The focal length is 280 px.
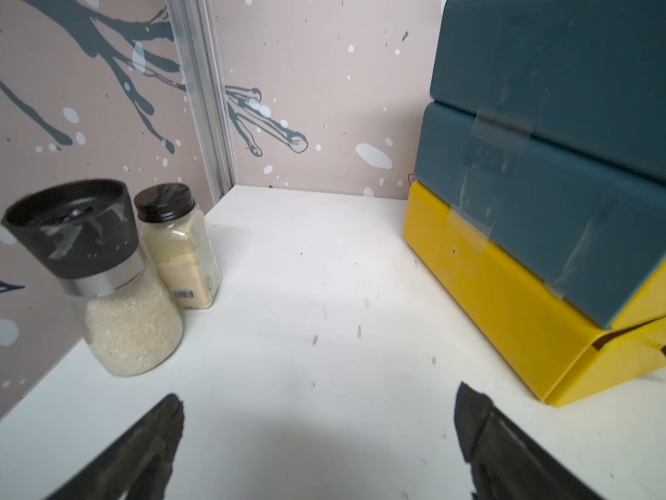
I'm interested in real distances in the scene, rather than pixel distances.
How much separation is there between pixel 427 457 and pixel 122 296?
0.725ft

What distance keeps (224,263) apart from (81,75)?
224 millimetres

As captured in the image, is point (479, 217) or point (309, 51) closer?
point (479, 217)

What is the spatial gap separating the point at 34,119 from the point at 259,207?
24.8 centimetres

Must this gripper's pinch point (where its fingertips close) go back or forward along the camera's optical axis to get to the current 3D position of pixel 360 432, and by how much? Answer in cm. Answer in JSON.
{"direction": "forward", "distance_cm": 9.5}

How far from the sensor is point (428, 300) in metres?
0.286

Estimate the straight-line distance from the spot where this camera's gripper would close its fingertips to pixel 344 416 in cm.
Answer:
11.9

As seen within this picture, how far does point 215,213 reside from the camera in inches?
16.15

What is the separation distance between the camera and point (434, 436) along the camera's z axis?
19.1cm

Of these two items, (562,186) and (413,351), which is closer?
(562,186)

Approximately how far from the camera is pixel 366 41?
0.394 metres

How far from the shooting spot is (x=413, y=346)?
0.244 m

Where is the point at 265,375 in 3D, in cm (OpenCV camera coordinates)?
(-5.3, 9.1, 21.9)

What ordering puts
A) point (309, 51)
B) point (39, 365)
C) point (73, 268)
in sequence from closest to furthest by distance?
point (73, 268) < point (39, 365) < point (309, 51)

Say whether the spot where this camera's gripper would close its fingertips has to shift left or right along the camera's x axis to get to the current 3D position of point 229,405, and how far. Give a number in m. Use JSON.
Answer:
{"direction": "left", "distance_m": 0.070}

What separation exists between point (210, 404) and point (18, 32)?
321 millimetres

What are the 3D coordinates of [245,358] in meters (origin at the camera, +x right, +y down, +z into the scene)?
(-0.072, 0.083, 0.229)

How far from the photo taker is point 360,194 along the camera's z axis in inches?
19.94

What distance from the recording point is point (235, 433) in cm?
18.7

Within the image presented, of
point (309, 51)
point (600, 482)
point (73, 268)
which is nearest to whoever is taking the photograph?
point (73, 268)

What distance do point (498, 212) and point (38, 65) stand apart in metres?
0.399

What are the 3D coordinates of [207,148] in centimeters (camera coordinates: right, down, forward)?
(-21.3, -16.3, 46.4)

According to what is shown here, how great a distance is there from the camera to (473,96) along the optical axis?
217mm

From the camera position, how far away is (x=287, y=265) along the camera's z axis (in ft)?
1.052

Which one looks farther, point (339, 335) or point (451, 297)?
point (451, 297)

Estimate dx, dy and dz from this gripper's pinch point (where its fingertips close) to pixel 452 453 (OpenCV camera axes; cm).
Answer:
(8.0, 7.2, 8.8)

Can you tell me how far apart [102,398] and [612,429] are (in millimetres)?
358
